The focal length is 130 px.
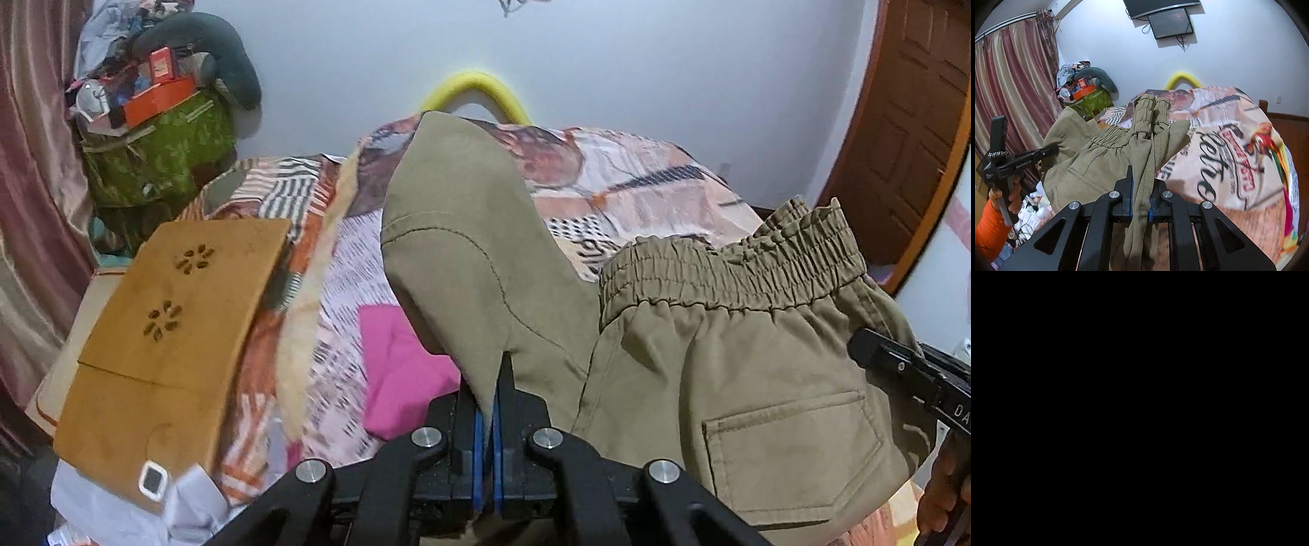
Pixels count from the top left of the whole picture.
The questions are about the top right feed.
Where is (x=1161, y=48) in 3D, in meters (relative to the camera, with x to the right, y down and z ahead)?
(0.235, -0.932, 1.081)

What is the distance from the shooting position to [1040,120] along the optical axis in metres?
1.290

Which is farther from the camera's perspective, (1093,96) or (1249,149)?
(1093,96)

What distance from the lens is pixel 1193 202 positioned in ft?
0.831

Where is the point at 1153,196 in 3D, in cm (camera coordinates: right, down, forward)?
(1.1, 4.2, 8.7)

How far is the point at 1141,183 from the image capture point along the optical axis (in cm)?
10.0

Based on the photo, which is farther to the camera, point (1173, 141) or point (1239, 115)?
point (1239, 115)

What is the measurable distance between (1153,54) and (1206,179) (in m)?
1.338

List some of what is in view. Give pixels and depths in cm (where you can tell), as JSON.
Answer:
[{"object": "orange sleeve", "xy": [989, 231]}, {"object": "gathered elastic waistband", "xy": [1111, 137]}, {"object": "striped curtain", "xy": [1012, 83]}, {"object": "printed blanket", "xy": [1225, 166], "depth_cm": 27.2}]

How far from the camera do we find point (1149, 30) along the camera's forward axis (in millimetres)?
977

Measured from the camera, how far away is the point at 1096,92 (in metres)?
1.479

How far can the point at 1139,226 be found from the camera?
0.080 metres

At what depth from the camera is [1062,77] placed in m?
1.509

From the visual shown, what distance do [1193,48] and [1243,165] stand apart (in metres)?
1.210

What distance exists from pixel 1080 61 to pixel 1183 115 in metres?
1.642

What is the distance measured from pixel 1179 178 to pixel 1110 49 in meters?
1.593

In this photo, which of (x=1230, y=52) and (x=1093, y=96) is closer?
(x=1230, y=52)

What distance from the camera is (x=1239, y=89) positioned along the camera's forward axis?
477 mm
